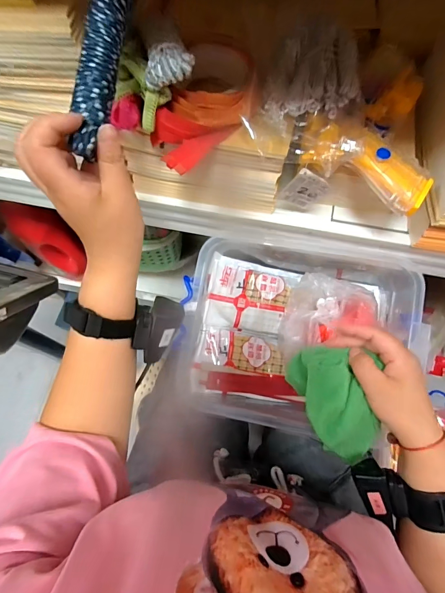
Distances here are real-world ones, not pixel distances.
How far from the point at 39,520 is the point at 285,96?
430 mm

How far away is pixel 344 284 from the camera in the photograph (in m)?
0.474

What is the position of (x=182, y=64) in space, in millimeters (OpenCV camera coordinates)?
(-36, -209, 298)

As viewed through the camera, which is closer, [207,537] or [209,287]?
[207,537]

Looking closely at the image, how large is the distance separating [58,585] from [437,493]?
32.8 cm

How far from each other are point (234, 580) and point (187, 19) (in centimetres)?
57.1

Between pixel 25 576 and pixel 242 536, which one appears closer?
pixel 25 576

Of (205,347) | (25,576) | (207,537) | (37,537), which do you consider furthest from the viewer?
(205,347)

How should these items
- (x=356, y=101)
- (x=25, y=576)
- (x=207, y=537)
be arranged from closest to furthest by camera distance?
1. (x=25, y=576)
2. (x=207, y=537)
3. (x=356, y=101)

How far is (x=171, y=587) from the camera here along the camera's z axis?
19.7 cm

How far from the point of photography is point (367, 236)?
440 mm

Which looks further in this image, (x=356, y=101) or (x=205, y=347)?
(x=205, y=347)

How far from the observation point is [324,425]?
37.0 centimetres

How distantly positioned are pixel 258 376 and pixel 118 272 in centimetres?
29.0

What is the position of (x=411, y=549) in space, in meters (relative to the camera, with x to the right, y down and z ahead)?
(0.193, 0.258, 0.338)

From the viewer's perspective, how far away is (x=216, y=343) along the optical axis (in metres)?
0.494

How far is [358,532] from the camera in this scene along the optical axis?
266 mm

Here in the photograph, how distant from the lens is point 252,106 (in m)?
0.339

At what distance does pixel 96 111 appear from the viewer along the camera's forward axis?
25.5cm

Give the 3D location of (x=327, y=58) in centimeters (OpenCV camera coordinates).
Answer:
(11.7, -26.5, 36.9)

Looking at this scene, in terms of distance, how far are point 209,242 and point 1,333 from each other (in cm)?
28.6

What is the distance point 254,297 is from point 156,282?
43.0cm

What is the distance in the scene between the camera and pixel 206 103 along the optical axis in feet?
1.084
